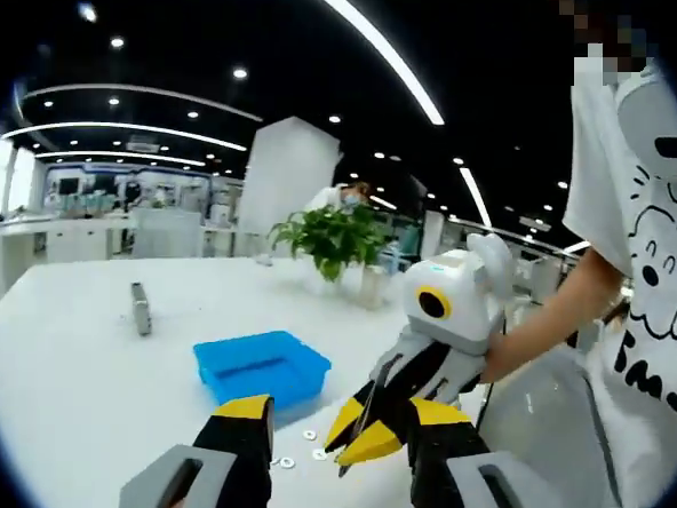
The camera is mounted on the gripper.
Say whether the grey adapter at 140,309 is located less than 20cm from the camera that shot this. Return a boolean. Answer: false
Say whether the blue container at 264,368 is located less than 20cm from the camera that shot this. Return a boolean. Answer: false
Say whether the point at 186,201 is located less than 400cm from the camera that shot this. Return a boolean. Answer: true
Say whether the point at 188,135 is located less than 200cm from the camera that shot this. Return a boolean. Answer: false
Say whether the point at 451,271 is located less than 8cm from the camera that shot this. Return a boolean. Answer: false
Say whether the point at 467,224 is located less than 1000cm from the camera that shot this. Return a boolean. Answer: true
